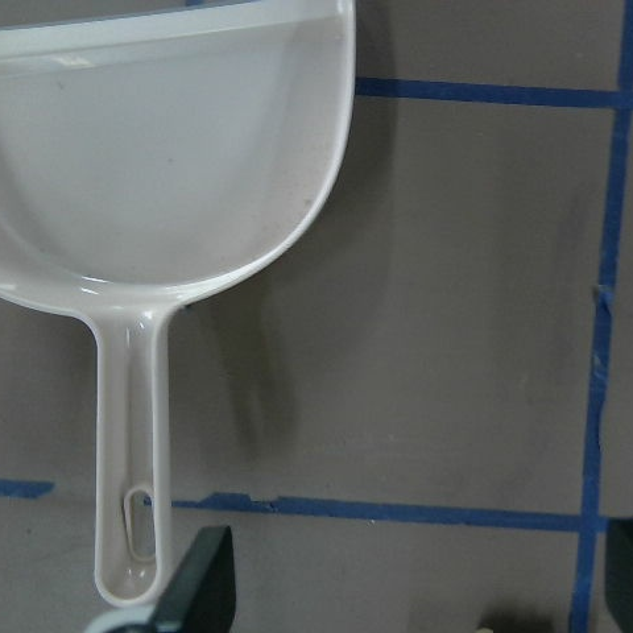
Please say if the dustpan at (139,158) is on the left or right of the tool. left
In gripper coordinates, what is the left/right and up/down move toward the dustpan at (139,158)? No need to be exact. left by 14 cm and up by 12 cm
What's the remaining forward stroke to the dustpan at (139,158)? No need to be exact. 20 cm
